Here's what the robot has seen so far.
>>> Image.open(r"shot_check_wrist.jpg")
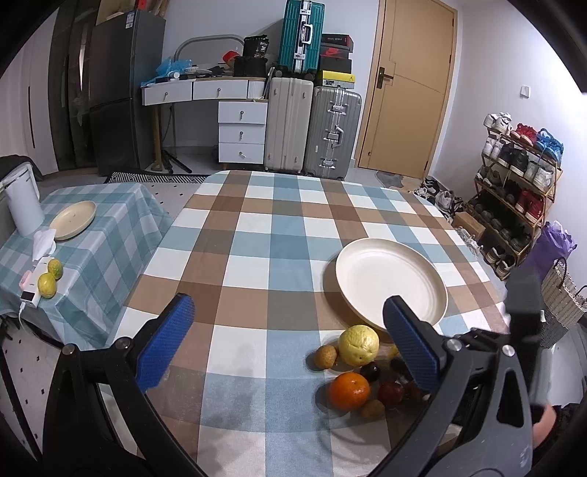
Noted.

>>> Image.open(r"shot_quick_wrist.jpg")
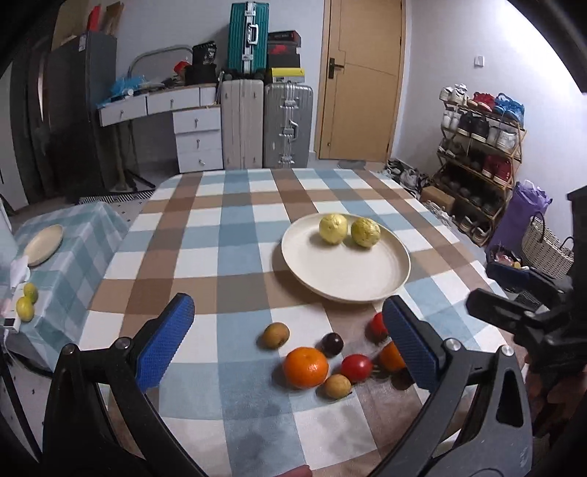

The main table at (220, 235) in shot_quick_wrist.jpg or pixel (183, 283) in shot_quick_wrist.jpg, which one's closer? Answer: pixel (183, 283) in shot_quick_wrist.jpg
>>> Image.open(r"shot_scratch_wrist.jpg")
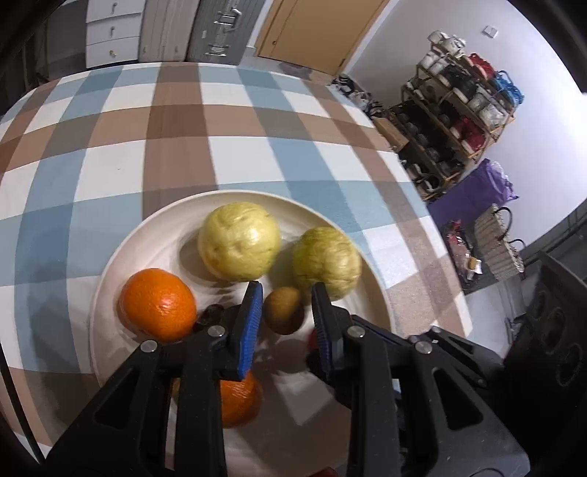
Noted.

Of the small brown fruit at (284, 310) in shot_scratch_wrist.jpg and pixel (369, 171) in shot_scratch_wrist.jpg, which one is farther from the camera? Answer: pixel (369, 171) in shot_scratch_wrist.jpg
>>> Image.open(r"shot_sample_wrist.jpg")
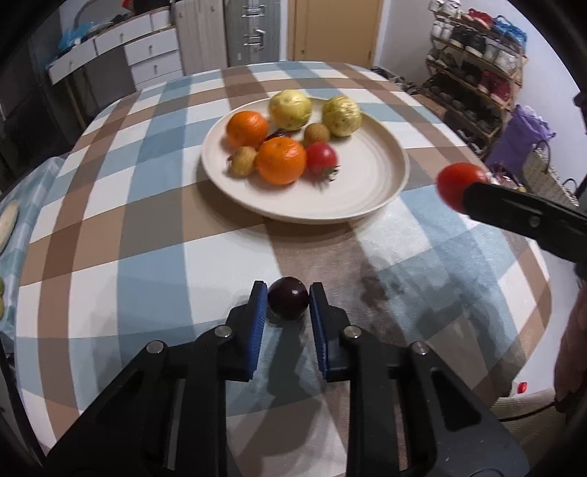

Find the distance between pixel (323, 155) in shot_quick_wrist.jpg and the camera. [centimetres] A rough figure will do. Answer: 229 centimeters
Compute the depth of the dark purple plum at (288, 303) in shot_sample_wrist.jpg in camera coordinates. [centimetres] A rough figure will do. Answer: 12 centimeters
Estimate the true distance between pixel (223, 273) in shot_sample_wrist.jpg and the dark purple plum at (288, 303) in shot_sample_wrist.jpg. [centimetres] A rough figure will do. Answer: 6 centimeters
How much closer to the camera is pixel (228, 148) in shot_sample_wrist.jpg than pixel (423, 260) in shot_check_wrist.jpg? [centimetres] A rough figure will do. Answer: 14 centimeters
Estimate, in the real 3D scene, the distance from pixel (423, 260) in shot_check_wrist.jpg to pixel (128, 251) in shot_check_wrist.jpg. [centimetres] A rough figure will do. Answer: 82 centimeters
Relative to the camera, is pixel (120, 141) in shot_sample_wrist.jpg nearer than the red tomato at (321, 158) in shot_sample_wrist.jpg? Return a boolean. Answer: false
